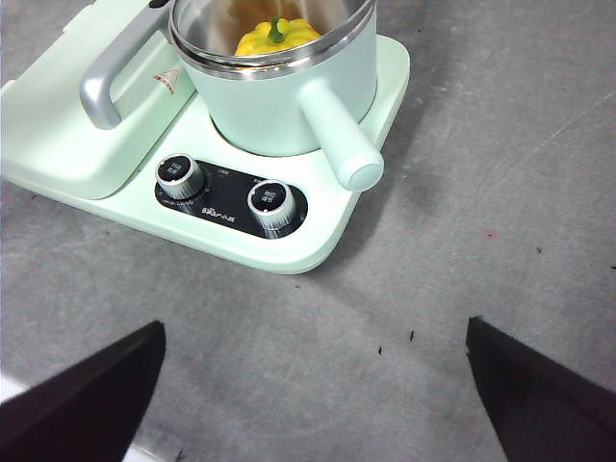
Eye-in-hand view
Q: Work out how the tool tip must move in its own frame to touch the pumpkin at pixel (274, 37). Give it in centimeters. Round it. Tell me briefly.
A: You'd move 3 centimeters left, 9 centimeters up and 29 centimeters forward.
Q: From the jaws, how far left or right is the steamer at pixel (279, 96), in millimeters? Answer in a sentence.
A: In the left-right direction, the steamer at pixel (279, 96) is displaced from the claw by 26 millimeters left.
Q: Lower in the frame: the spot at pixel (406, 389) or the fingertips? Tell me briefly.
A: The spot at pixel (406, 389) is lower in the frame.
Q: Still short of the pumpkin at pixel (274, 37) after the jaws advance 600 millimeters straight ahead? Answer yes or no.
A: no
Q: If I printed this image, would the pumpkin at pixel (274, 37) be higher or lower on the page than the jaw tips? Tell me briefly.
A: In the image, the pumpkin at pixel (274, 37) appears higher than the jaw tips.
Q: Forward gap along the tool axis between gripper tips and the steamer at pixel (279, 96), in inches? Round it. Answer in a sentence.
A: For the fingertips to be even with the steamer at pixel (279, 96), the arm must advance 8 inches.
